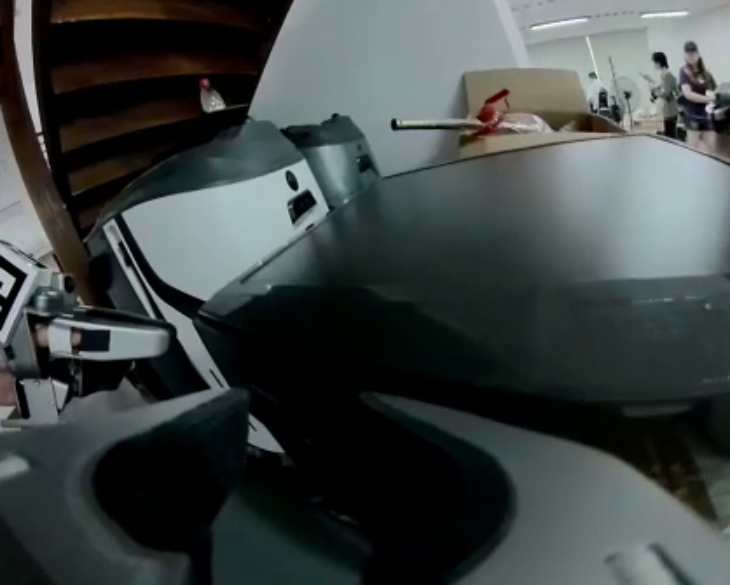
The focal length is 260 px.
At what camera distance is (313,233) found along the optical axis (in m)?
0.294

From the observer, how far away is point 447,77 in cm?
113.2

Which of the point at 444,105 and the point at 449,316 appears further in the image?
the point at 444,105

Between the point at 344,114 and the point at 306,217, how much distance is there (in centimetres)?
116.2

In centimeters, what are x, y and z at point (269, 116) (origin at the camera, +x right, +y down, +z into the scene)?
(-59.9, -120.1, 146.6)

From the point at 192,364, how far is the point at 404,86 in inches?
63.22

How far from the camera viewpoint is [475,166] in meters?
0.434

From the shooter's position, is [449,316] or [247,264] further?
[247,264]

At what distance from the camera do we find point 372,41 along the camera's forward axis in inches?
42.36

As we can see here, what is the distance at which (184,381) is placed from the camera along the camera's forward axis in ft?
2.213

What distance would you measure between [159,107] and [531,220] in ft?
5.512

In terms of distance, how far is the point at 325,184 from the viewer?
1.024 metres

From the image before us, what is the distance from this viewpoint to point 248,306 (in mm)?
192

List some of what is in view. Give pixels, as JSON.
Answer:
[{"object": "cardboard box", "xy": [528, 96]}]

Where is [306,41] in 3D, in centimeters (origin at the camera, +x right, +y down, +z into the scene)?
(-25.8, -146.0, 111.5)

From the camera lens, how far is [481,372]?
12.7cm

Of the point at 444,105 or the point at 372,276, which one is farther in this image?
the point at 444,105

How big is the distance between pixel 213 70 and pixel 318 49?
0.621 metres
